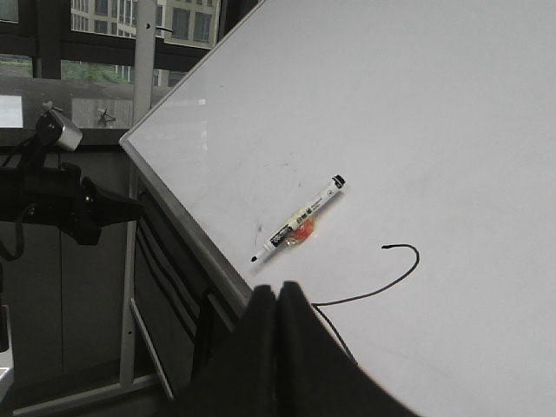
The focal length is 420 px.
Using depth, how far is the point at [499, 104] from the point at [474, 165]? -> 75 millimetres
Tell me how far into the scene the point at [217, 56] sits, measured from the camera. -> 913 millimetres
How much distance lies between the point at [217, 56] and the point at [100, 398], point to point? -> 1054 millimetres
Estimate the camera's range to the point at [474, 165]. -> 412 millimetres
Could you tell me how far apart the point at [10, 175] and the point at [276, 63] really are? -> 467 millimetres
